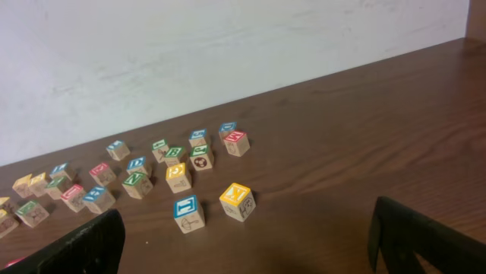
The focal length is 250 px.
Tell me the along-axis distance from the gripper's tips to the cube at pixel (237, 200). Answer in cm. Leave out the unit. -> 16.2
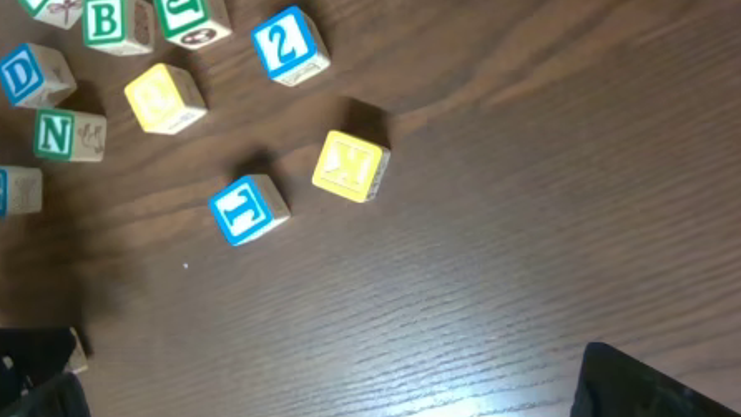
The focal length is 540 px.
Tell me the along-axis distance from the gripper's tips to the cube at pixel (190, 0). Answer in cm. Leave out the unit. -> 24.8
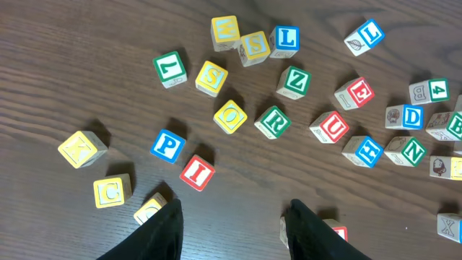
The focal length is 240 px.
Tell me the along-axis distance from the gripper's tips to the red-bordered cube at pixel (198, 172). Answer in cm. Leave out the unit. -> 14.7
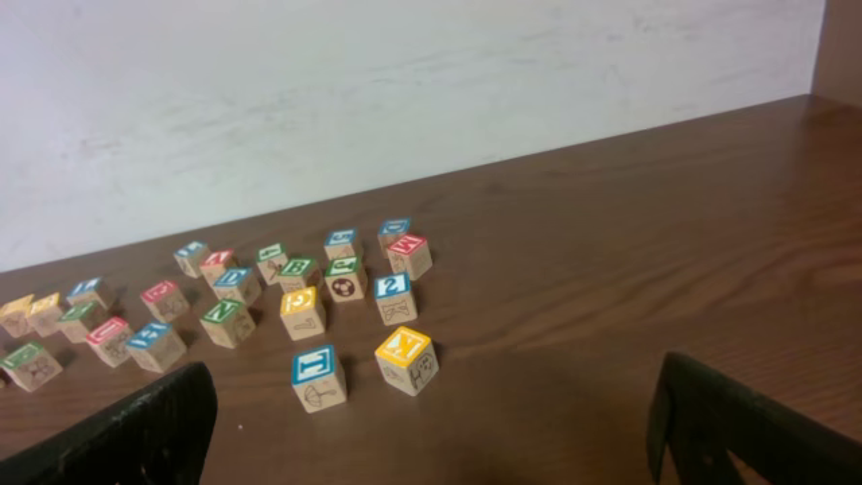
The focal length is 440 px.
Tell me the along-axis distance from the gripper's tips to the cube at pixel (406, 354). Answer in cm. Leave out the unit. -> 16.4
